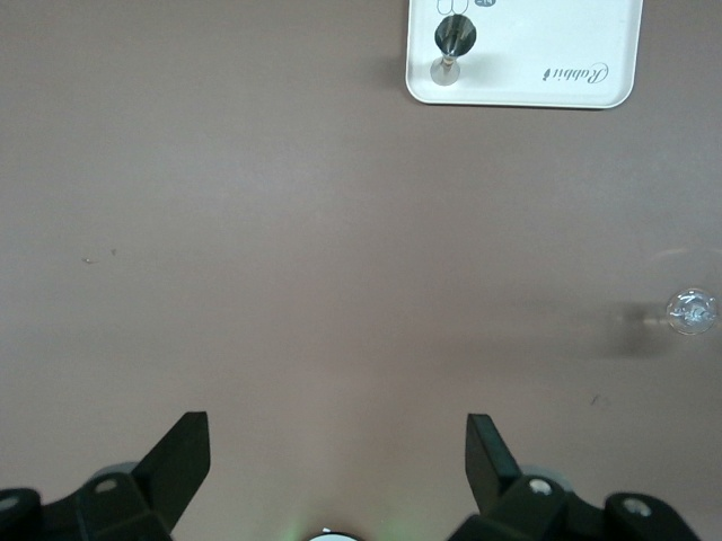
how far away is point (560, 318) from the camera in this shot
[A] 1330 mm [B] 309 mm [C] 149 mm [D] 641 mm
D
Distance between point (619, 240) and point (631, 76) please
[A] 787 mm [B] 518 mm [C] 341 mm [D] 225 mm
D
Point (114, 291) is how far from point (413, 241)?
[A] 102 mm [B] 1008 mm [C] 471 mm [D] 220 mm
C
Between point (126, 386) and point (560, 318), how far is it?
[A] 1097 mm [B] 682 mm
B
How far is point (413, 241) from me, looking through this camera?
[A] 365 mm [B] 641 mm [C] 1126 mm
B
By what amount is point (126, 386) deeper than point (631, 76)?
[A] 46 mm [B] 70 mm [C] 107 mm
C
